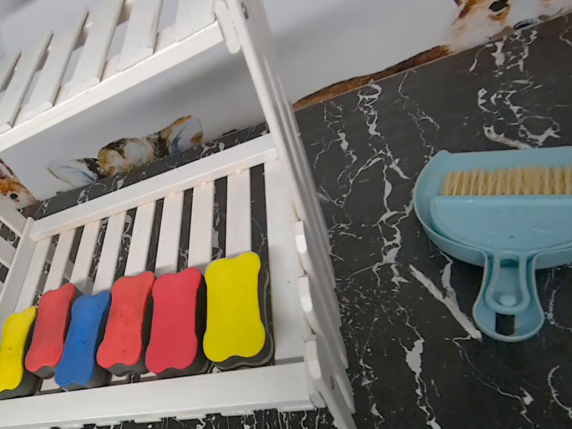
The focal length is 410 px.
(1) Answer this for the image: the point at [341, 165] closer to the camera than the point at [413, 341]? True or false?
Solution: False.
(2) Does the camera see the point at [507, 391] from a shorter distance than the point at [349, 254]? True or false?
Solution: True.
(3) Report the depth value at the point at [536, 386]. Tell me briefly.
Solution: The depth is 32.6 centimetres.
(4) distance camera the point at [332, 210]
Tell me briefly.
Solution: 47.5 centimetres or so.
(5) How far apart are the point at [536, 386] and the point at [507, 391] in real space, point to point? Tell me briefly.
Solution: They're about 1.7 centimetres apart.
